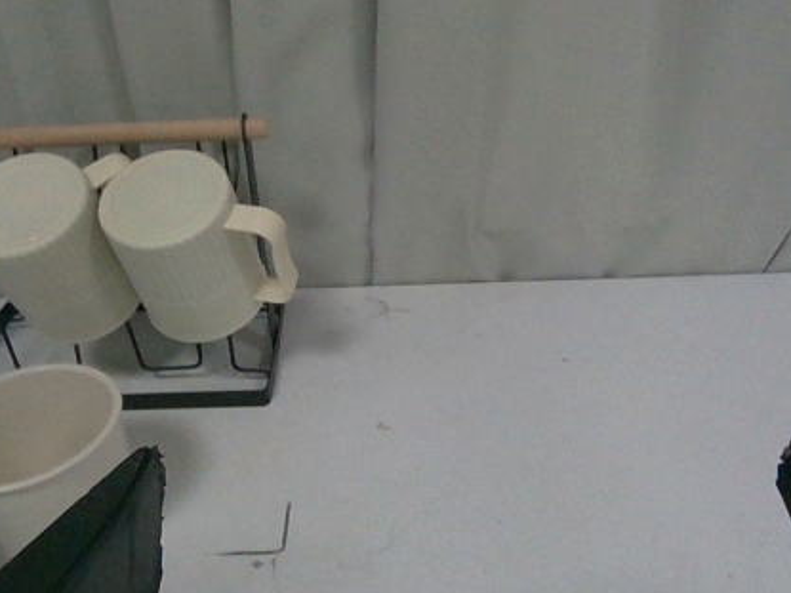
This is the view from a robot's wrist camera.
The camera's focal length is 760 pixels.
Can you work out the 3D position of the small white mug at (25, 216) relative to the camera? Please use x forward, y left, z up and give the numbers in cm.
(41.5, 19.4, 3.6)
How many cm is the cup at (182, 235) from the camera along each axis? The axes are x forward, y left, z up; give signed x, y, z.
(40.8, 10.6, 2.5)
